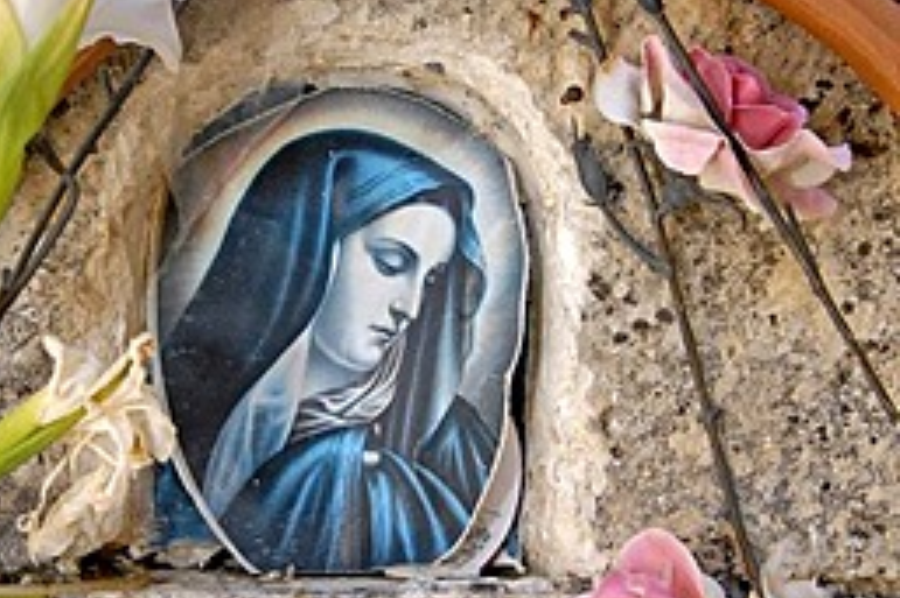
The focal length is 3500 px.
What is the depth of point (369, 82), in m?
0.909
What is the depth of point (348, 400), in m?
0.904
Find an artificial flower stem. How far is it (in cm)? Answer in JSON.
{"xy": [674, 278], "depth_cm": 85.7}
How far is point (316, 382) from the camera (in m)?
0.906
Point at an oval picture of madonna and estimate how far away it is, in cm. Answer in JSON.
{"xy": [344, 337], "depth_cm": 90.6}
